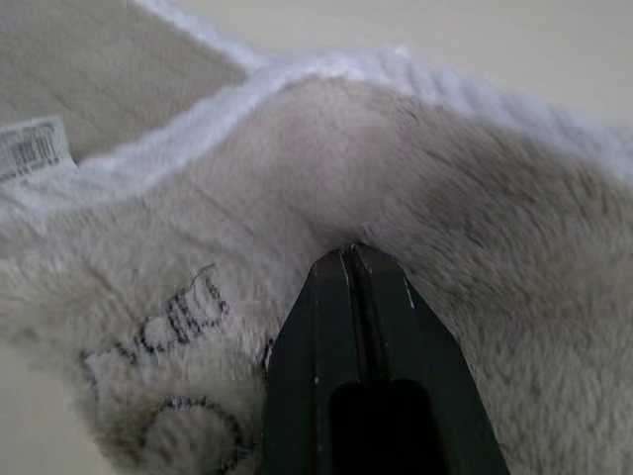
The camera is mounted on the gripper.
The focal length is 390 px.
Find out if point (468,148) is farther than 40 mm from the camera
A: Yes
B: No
A
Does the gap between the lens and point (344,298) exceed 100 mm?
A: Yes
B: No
B
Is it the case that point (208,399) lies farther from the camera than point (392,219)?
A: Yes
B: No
B
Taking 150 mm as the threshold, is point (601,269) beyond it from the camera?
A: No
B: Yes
A
